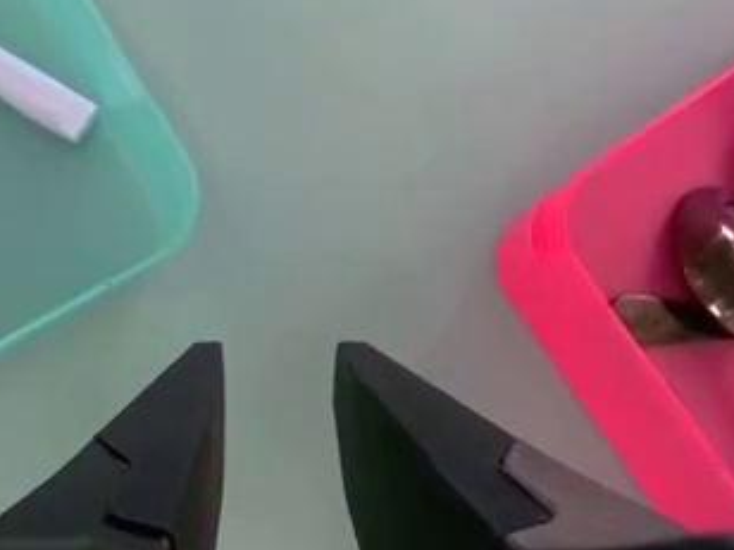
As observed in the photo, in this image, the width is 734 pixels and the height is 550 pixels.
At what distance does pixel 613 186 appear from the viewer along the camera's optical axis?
0.940ft

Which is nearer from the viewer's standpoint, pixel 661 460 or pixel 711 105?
pixel 661 460

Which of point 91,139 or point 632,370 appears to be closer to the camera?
point 632,370

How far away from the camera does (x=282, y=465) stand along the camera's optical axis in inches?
9.87

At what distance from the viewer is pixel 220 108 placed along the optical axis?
0.854ft

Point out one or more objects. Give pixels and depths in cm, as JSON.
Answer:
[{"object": "teal bin", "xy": [60, 282], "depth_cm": 24.0}, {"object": "pink bin", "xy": [585, 327], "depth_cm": 23.3}]

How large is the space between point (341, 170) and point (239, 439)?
0.314 feet

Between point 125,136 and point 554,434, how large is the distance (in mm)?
172

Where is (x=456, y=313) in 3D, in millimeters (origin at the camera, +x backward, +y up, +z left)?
(-270, -12, -28)

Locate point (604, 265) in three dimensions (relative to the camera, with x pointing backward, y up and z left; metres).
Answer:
(-0.283, 0.004, -0.078)

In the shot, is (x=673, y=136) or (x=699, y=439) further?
(x=673, y=136)

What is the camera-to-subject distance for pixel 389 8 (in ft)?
0.91

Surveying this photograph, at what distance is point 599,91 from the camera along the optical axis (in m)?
0.29

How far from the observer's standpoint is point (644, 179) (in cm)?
29.0

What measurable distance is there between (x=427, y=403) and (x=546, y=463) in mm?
16

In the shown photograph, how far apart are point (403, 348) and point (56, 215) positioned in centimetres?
12.3

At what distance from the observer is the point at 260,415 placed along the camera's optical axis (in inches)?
9.88

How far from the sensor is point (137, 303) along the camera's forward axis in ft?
0.81
